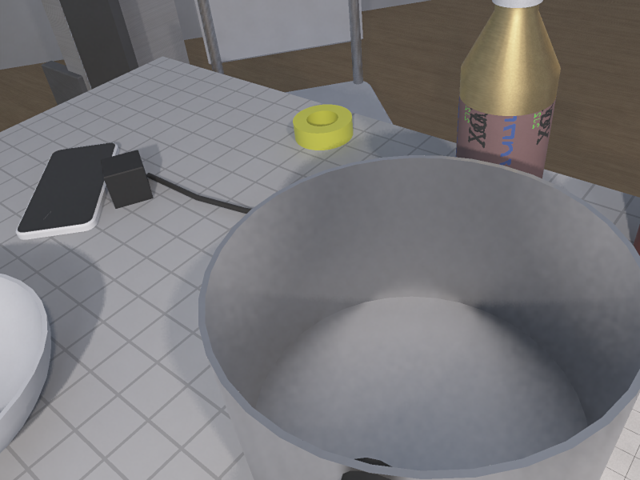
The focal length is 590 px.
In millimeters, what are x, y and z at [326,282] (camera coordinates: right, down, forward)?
(4, 28, 389)

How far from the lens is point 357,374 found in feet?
1.202

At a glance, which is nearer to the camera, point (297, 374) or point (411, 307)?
point (297, 374)

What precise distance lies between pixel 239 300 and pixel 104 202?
0.930 ft

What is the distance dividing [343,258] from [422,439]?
0.120 metres

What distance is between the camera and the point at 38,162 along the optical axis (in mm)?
621

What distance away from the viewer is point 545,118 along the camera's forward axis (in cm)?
38.6

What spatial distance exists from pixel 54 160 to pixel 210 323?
0.415 metres

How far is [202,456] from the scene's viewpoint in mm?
339

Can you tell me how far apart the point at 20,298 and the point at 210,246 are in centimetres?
14.6

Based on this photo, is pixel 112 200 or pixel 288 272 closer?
pixel 288 272

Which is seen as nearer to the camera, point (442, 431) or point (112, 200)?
point (442, 431)

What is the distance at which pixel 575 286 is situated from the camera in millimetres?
320

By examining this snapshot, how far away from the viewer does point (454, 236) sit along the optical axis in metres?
0.372

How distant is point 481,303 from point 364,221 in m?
0.099

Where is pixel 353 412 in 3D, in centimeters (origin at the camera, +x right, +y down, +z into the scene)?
(1.9, 10.1, 34.6)

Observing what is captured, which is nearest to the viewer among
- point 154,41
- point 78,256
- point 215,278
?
point 215,278

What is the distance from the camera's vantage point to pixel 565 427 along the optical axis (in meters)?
0.326

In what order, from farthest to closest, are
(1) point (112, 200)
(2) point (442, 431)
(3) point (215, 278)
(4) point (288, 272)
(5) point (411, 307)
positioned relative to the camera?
(1) point (112, 200) → (5) point (411, 307) → (4) point (288, 272) → (2) point (442, 431) → (3) point (215, 278)

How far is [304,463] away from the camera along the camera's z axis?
0.215 meters

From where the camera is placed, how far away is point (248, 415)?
8.76 inches

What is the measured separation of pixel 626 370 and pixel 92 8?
5.812ft

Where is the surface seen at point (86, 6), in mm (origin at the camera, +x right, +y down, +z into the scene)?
(-667, -669, 1696)
